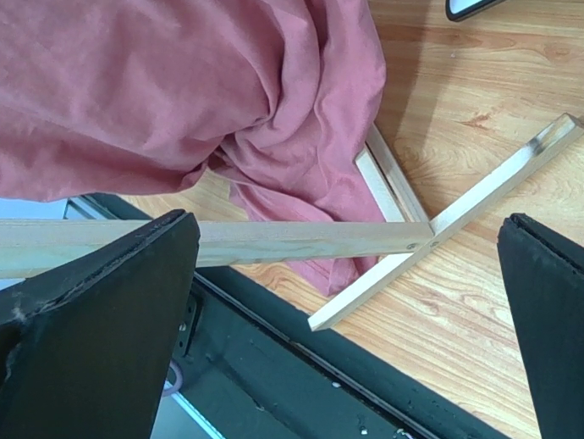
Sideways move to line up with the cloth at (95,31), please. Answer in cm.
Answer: left: 18.0 cm
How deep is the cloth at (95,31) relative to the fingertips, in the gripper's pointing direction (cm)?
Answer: approximately 23.3 cm
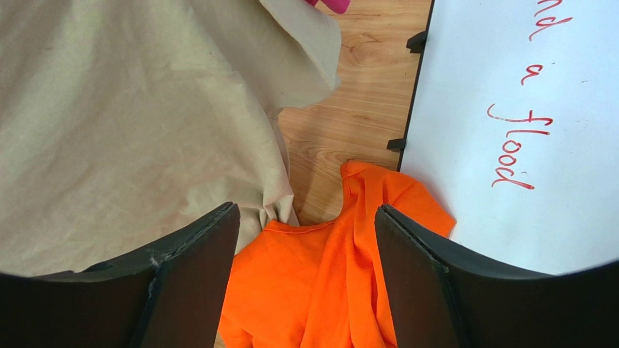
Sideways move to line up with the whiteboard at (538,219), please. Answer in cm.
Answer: right: 18.8 cm
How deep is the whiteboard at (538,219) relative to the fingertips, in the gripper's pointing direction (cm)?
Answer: approximately 4.8 cm
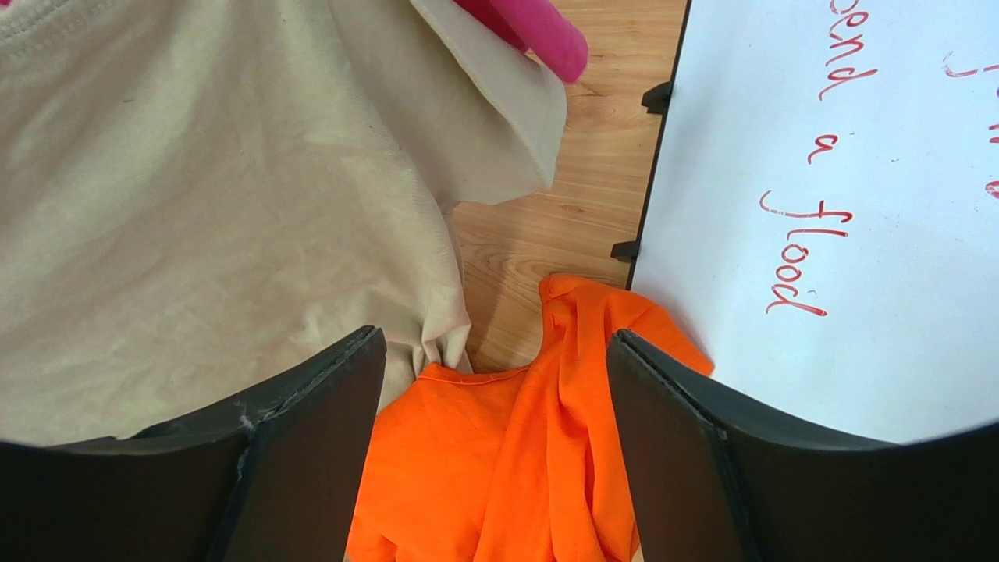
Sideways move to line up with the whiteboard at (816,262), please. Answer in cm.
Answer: right: 19.1 cm
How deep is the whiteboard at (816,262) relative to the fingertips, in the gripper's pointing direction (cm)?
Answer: approximately 11.3 cm
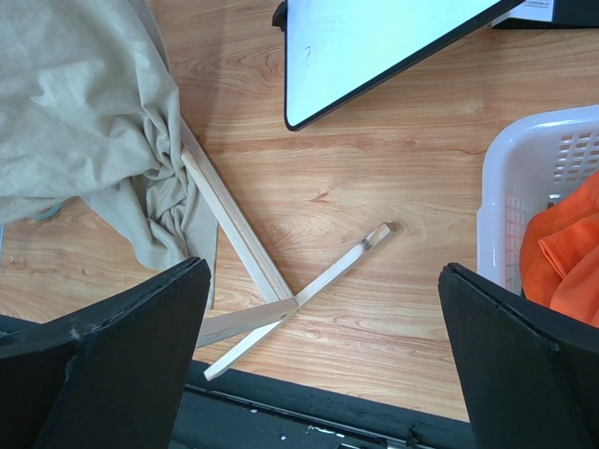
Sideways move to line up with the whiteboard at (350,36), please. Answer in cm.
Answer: right: 2.4 cm
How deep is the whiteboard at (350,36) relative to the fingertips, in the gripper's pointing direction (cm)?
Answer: approximately 25.0 cm
